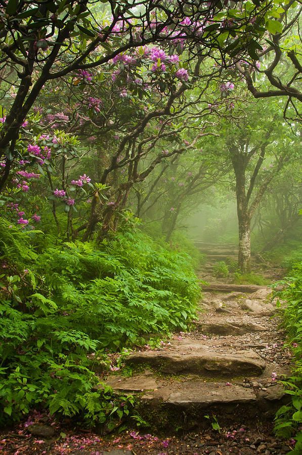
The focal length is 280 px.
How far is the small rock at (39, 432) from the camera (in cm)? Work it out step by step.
Edges: (27, 428), (55, 433)
True size ≈ 26.9 cm
Apparent size = sqrt((55 - 27)^2 + (433 - 428)^2) = 28 px
Distance from the camera = focal length * true size / apparent size = 280 * 26.9 / 28 = 269.0 cm
